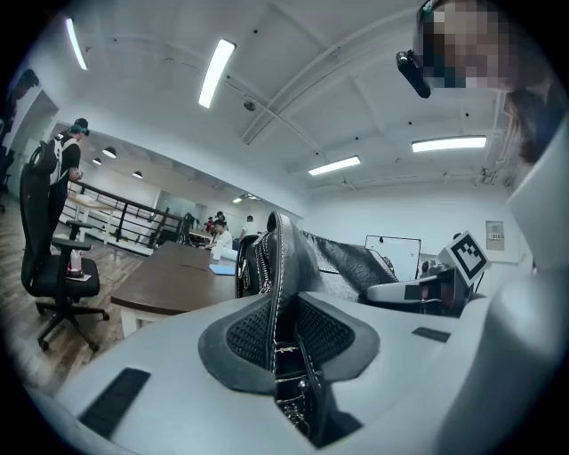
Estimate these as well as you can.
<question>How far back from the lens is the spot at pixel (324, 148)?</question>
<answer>287.3 cm.</answer>
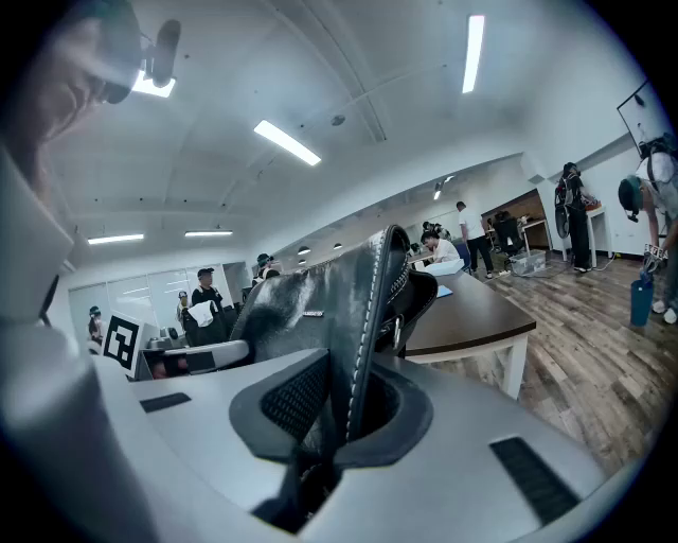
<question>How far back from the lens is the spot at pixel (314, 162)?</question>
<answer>230.3 cm.</answer>
